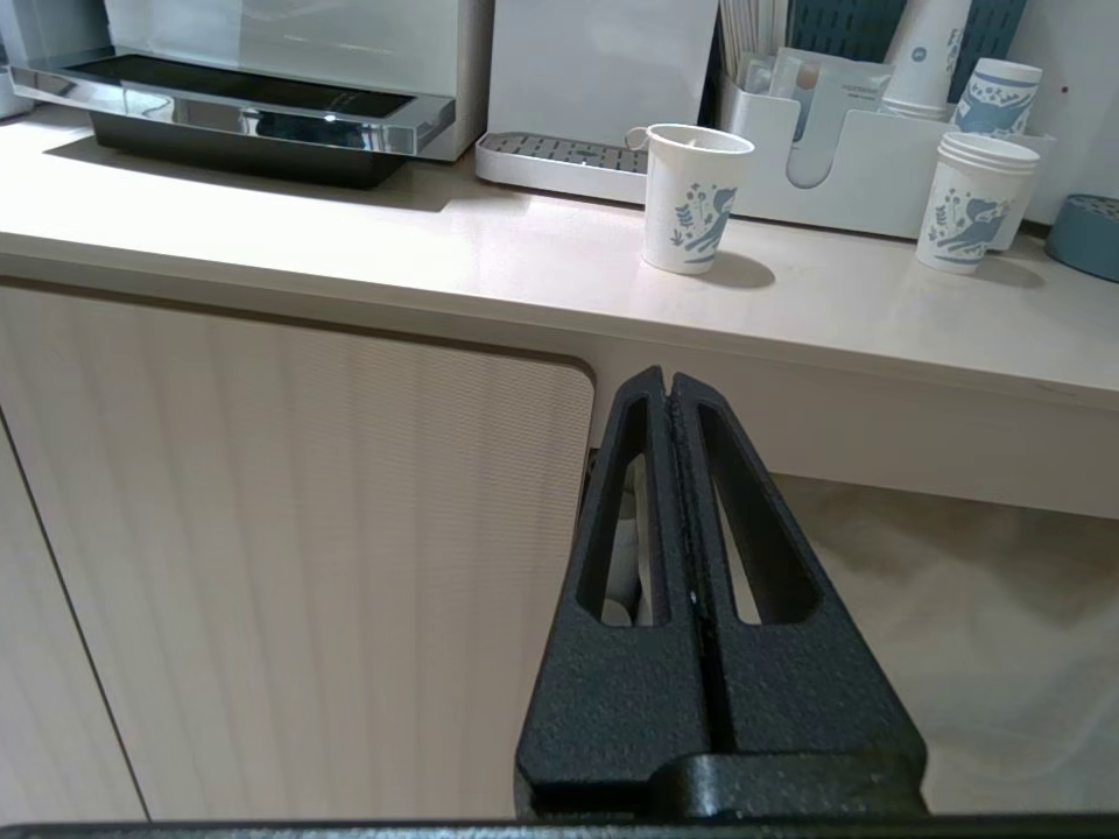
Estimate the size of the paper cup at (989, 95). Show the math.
Real span ≈ 5.6 cm
Edge pixels: (965, 88), (1029, 108)
Span in pixels = √((1029 − 965)² + (108 − 88)²) = 67 px
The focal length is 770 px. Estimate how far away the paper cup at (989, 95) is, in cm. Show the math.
Distance = focal length × real span / span in pixels = 770 × 5.6 / 67 = 64.4 cm
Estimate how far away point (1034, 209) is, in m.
0.770
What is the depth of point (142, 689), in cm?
69.5
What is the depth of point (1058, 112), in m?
0.730
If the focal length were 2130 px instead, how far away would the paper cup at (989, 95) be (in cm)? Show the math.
Distance = focal length × real span / span in pixels = 2130 × 5.6 / 67 = 178.0 cm
